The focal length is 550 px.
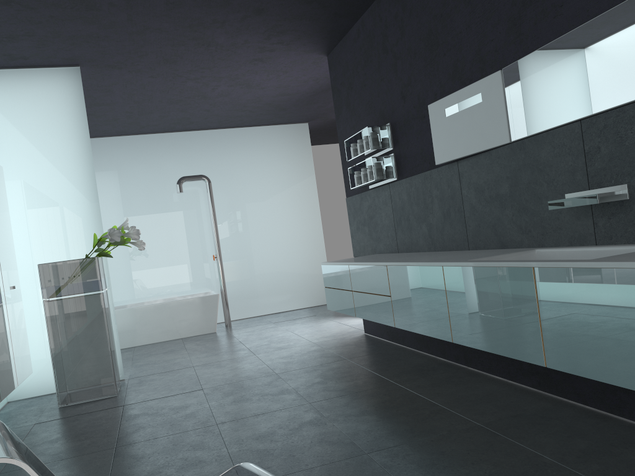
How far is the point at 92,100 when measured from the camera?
794cm

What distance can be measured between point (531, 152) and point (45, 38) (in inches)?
193

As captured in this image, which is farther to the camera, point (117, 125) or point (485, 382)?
point (117, 125)

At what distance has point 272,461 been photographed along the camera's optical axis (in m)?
3.48

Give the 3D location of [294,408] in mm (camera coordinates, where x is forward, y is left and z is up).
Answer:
(4522, 186, -1307)

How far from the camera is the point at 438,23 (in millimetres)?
4754

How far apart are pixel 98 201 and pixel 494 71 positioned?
15.4 feet

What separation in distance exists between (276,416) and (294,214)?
712 cm

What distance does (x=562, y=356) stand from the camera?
275cm

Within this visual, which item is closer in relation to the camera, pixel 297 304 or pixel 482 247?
pixel 482 247

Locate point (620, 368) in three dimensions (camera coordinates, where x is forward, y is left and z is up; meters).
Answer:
(2.41, -1.33, -0.52)

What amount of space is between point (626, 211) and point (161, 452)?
11.2ft

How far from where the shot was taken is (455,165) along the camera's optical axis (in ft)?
15.6

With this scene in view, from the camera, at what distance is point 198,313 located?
31.0ft

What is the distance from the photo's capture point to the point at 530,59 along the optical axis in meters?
3.68

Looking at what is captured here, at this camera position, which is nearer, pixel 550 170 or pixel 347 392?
pixel 550 170

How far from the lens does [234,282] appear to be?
10.8 meters

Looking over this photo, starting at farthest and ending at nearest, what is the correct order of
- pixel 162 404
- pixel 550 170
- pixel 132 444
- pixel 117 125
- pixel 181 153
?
1. pixel 181 153
2. pixel 117 125
3. pixel 162 404
4. pixel 132 444
5. pixel 550 170

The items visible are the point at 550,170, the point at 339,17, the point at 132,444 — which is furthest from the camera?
the point at 339,17

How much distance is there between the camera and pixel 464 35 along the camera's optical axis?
14.5 ft

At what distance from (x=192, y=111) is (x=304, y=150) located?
2764 millimetres

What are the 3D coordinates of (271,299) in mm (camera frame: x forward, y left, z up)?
(11026, 927, -985)

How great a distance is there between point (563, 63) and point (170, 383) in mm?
4899
